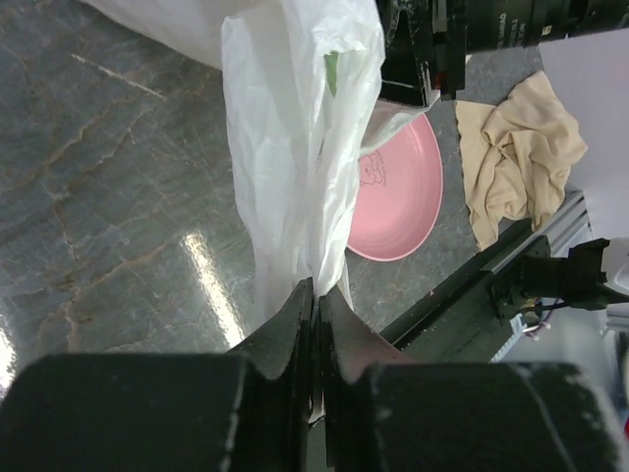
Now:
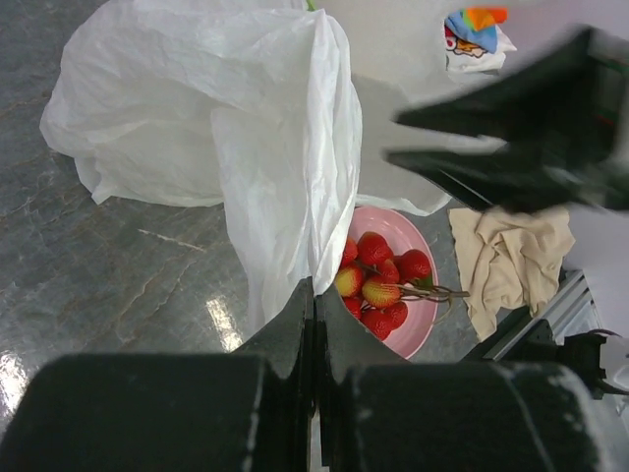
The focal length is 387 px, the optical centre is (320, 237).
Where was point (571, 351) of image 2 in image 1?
[575, 261]
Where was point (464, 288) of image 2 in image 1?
[467, 191]
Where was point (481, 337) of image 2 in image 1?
[481, 246]
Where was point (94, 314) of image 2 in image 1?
[10, 156]
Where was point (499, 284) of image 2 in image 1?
[504, 190]
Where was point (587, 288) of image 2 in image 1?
[585, 211]
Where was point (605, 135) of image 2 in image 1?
out of view
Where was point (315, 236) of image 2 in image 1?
moved
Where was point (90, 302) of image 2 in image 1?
[3, 140]
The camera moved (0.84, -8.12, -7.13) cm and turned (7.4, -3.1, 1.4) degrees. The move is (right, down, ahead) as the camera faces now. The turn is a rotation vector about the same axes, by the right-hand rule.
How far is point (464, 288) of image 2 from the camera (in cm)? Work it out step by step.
In image 1: (467, 191)
Lens distortion: small
Corrected for the turn = (467, 191) rotated by (-7.4, 3.1, -1.4) degrees = (490, 237)
Shift in y = 237 − 288 = -51 px
Pixels from centre = 237 − 237 = 0 px
Depth = (focal length × move down − pixels from centre × move ahead) / shift = (387 × (-8.12) − 0 × (-7.13)) / (-51) = (-3142.44 − 0) / (-51) = -3142.44 / (-51) = 61.6 cm
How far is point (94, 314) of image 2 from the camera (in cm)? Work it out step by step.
In image 1: (10, 156)
Lens distortion: small
Corrected for the turn = (10, 156) rotated by (-7.4, 3.1, -1.4) degrees = (47, 216)
Shift in y = 216 − 314 = -98 px
Pixels from centre = 216 − 237 = -21 px
Depth = (focal length × move down − pixels from centre × move ahead) / shift = (387 × (-8.12) − (-21) × (-7.13)) / (-98) = (-3142.44 − 149.73) / (-98) = -3292.17 / (-98) = 33.6 cm
